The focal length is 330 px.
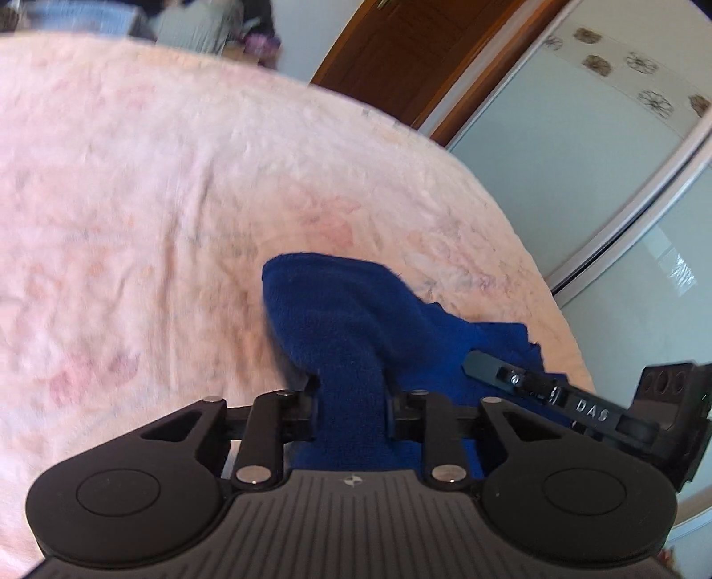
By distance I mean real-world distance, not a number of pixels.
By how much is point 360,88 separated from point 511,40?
4.202 ft

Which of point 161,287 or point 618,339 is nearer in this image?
point 161,287

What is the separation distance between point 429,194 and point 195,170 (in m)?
0.322

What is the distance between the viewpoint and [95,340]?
0.127 m

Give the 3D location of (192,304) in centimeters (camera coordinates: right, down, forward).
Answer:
(-8.9, 0.5, 17.1)

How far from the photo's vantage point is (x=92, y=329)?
5.07 inches

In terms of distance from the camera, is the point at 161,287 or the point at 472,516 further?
the point at 161,287

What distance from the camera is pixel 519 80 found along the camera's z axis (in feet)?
3.186

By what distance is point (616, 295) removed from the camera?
647 millimetres

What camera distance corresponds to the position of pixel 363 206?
33.3 cm

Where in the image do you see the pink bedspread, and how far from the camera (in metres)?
(134,201), 0.184 metres

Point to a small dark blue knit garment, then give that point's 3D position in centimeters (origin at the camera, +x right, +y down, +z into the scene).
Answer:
(338,312), at (-0.7, 0.8, 16.7)

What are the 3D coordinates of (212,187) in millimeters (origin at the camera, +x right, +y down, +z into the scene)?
(-108, -84, 233)

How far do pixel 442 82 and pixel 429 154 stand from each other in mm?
2055

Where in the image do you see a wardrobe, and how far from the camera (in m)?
[601, 178], 0.697 m

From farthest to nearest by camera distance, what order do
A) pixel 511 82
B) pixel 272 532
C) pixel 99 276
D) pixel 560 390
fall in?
1. pixel 511 82
2. pixel 560 390
3. pixel 99 276
4. pixel 272 532

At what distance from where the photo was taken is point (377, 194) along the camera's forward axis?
0.369 meters

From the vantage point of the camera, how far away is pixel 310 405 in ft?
0.321

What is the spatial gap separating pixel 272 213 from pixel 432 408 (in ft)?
0.686

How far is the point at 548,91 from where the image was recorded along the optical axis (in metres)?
0.858
